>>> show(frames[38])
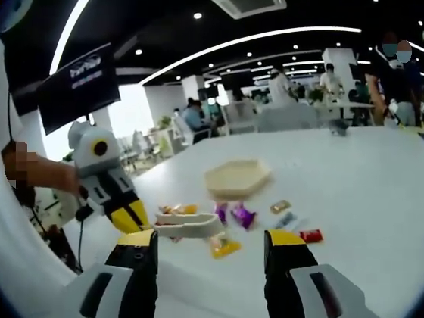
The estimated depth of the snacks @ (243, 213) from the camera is 12.5 inches.
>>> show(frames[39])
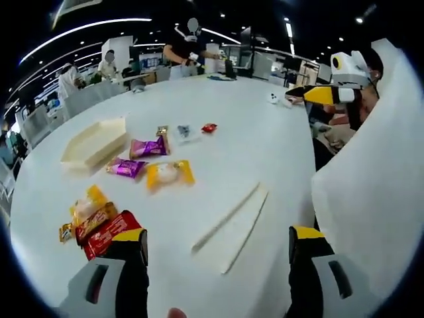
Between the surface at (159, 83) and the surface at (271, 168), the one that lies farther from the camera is the surface at (159, 83).
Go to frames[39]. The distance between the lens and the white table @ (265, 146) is 11.8 inches.
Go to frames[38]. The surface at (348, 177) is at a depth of 13.1 inches.
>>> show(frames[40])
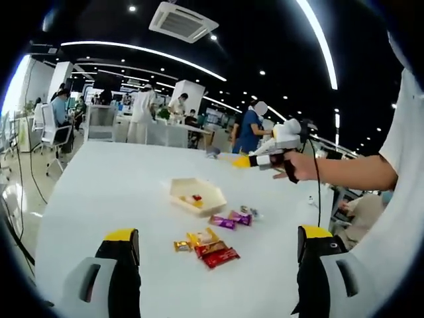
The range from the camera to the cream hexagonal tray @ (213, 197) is 21.1 inches.
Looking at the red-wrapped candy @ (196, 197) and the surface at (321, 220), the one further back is the surface at (321, 220).
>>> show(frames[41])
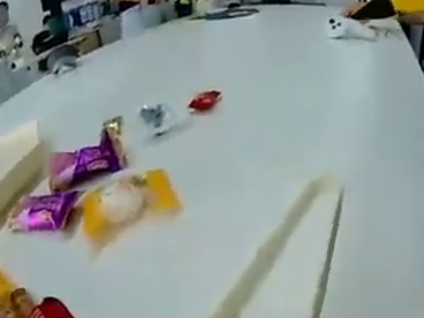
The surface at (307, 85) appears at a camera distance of 13.5 inches.
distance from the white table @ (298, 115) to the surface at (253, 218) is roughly 5.7 inches
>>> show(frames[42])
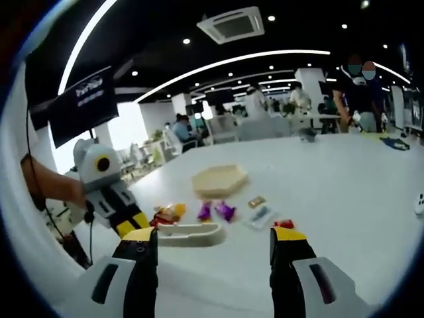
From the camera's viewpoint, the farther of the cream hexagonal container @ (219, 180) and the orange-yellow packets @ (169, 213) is the cream hexagonal container.
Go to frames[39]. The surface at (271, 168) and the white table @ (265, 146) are 2.9 inches apart.
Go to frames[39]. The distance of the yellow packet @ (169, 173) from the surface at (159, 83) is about 42.2 inches.
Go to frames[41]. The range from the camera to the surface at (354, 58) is 17.2 inches.
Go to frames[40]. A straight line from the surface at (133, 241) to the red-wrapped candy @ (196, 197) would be 16.1 inches long.
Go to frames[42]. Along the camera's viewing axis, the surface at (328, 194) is 11.3 inches out.
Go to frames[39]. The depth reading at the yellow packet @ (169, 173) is 7.8 inches.
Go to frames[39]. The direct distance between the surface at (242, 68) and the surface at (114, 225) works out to 85.0 inches.
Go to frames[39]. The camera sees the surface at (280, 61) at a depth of 152.1 inches.
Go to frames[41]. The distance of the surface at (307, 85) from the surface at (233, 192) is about 8.5 inches.
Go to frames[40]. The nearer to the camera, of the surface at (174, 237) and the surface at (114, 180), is the surface at (174, 237).
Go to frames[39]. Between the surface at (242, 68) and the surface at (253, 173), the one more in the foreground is the surface at (253, 173).
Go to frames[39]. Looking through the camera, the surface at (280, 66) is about 155.5 inches away.
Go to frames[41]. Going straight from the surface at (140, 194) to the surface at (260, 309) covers 4.5 inches.
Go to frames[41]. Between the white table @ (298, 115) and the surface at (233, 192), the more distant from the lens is the white table @ (298, 115).
